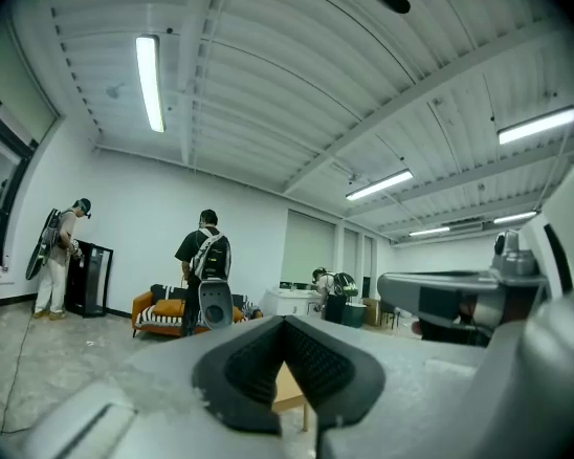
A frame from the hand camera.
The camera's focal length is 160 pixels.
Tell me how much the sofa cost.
The photo can't show its price.
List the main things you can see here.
I can see three people with backpacks, a sofa with cushions, a dark cabinet, a white counter, ceiling lights, windows and a dark gripper.
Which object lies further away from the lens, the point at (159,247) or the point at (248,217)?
The point at (248,217).
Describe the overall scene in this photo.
This is a wide-angle view of a large, bright room with white walls, a ribbed white ceiling and long strip lights. Three people wearing packs on their backs are spread around the room, near a dark cabinet, a sofa and a white counter. Dark gripper jaws and pale, blurred surfaces fill the foreground.
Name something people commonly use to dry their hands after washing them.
A towel.
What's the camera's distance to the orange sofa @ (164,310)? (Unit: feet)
4.7 feet.
